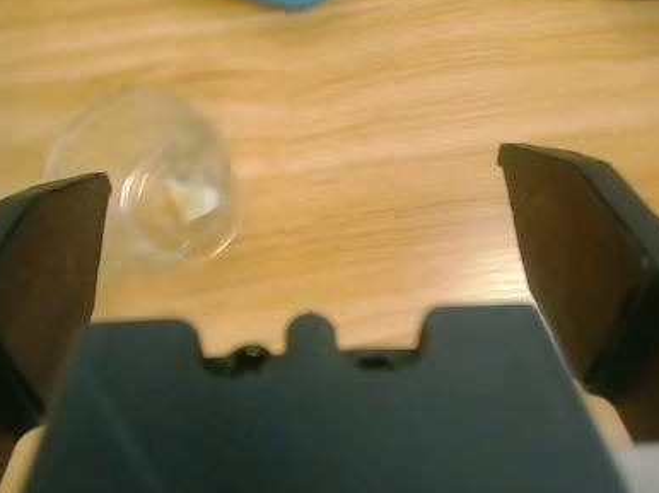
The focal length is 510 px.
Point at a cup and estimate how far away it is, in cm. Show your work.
Pixel: (157, 188)
Endpoints: (100, 99), (192, 260)
Apparent size = √((192 − 100)² + (260 − 99)²) = 185 px
Physical size ≈ 10.6 cm
Distance = focal length × physical size ÷ apparent size = 510 × 10.6 ÷ 185 = 29.2 cm
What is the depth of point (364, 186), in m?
0.283
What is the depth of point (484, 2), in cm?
29.4
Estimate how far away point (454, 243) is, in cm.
28.0
